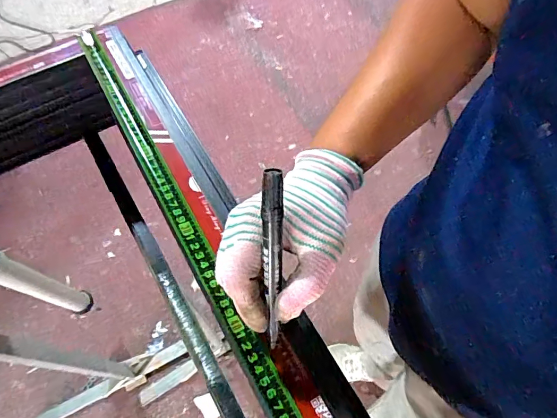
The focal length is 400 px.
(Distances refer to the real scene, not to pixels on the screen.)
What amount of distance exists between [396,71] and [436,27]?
0.058m

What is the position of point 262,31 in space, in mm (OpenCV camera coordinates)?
(-84, -929, 2105)

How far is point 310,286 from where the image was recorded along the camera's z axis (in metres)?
0.277

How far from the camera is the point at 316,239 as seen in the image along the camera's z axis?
28.8 cm

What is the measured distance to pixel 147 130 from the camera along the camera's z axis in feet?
1.386

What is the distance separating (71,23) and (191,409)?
214.2 centimetres

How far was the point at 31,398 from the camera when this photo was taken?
50.76 inches

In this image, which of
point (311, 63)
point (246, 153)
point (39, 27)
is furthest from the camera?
point (39, 27)

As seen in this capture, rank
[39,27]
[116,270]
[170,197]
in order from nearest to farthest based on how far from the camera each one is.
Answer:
[170,197]
[116,270]
[39,27]

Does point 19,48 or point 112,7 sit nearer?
point 19,48

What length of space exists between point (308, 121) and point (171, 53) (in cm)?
78.8

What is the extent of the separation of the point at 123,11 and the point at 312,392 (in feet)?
8.742

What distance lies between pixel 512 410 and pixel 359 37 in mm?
2032

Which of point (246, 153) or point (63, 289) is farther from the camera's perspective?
point (246, 153)

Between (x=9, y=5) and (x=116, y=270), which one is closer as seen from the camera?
(x=116, y=270)

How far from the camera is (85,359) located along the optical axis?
1320mm

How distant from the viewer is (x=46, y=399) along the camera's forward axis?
129.2 cm

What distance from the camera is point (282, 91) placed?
1964 mm

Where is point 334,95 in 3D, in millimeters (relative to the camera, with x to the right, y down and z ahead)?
(256, -514, 1832)

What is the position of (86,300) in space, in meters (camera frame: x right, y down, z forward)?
(-0.545, 0.261, 1.135)

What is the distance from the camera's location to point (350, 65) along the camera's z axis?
178.7 centimetres

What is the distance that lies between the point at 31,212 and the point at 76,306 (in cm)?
65.5

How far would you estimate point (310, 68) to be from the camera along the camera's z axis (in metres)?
1.932
